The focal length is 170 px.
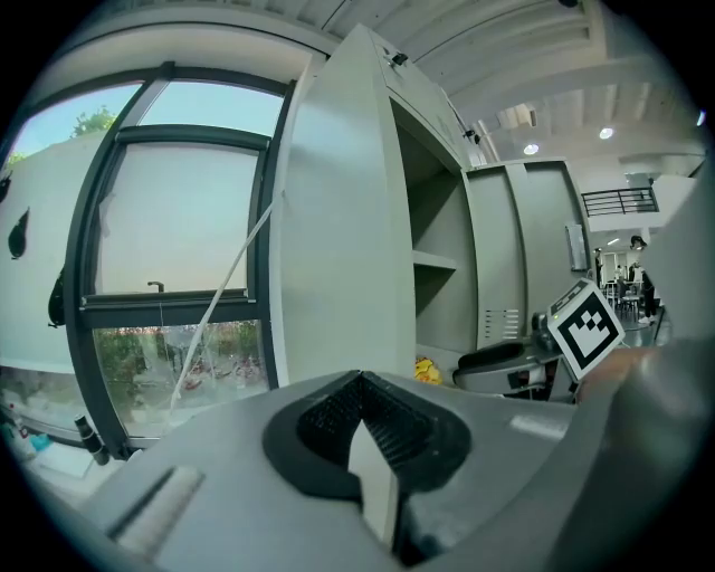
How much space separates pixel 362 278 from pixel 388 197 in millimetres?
77

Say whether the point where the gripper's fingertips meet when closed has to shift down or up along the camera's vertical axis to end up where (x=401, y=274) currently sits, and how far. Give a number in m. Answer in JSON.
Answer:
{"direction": "up", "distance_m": 0.065}

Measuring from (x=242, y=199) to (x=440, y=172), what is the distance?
81.6 cm

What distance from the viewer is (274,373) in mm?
648

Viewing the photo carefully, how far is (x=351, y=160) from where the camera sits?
17.1cm

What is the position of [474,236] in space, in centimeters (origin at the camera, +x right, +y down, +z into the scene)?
(23.3, -10.5, 29.6)

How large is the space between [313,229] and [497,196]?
375 mm

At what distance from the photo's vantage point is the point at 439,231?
0.38m

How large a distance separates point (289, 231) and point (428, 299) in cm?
38.4

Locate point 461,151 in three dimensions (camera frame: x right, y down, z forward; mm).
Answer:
(255, -342, 313)

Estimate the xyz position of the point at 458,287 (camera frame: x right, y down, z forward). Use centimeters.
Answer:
(22.2, 0.0, 34.7)

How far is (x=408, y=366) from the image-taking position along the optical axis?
139mm

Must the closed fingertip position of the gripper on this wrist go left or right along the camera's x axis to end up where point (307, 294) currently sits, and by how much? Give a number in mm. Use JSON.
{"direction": "left", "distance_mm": 98}

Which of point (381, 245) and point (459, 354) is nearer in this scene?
point (381, 245)

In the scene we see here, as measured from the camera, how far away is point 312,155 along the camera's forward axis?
10.73 inches

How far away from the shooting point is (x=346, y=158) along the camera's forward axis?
0.584 feet

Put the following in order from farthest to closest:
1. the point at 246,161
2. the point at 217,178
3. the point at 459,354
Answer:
the point at 246,161, the point at 217,178, the point at 459,354

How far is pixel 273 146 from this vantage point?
646 millimetres

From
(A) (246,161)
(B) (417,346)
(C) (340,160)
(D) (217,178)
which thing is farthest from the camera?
(A) (246,161)

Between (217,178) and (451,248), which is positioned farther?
(217,178)

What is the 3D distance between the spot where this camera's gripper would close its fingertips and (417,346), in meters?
0.35

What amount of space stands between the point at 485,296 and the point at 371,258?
29.1 cm

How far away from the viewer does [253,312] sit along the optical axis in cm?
62.0

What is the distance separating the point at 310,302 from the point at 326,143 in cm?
26.7

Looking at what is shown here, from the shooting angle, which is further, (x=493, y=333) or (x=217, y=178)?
(x=217, y=178)

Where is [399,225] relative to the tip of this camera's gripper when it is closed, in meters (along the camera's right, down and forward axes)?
(0.026, -0.107, 0.028)

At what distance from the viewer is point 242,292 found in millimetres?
628
